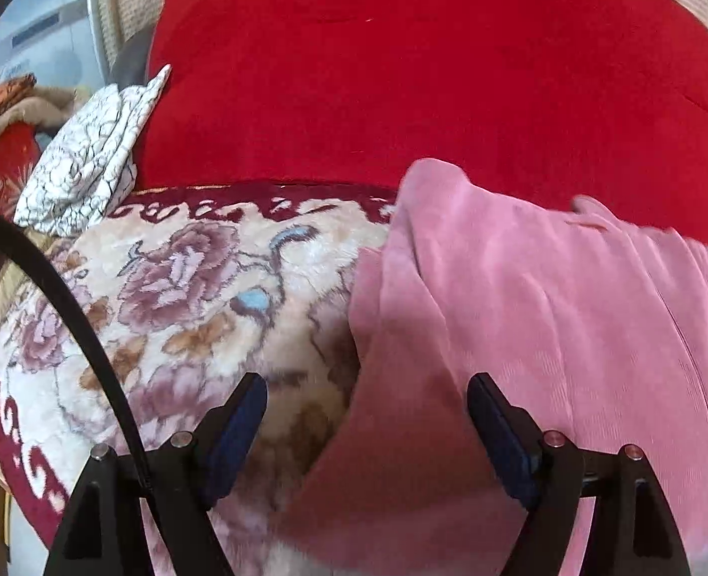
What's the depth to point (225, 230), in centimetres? It's roughly 31.3 cm from the lens.
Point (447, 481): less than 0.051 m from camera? No
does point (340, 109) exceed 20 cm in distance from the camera Yes
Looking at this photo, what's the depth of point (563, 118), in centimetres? Close to 28.6 cm.
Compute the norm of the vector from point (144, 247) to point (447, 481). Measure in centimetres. Close to 38.9 cm.
